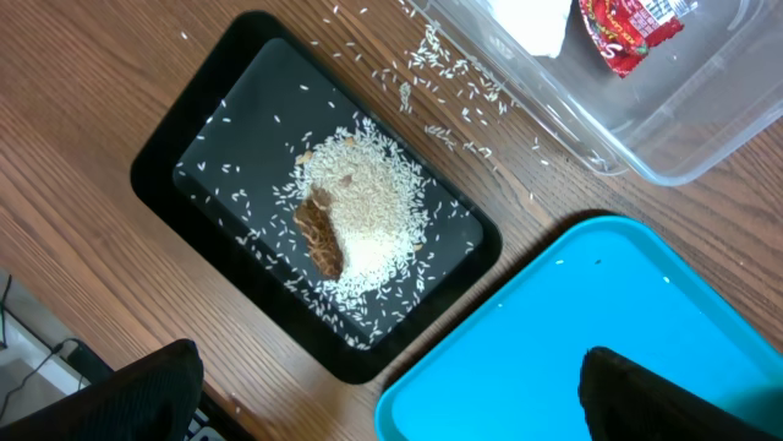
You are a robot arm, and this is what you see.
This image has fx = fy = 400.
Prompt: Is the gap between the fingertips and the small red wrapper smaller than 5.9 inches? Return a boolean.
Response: false

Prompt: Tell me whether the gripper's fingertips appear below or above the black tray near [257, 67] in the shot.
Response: below

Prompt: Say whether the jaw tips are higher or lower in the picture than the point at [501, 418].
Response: higher

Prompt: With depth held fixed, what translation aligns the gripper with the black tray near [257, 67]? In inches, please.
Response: left by 4.5 inches; up by 1.7 inches

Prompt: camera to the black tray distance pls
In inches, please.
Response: about 13.0 inches

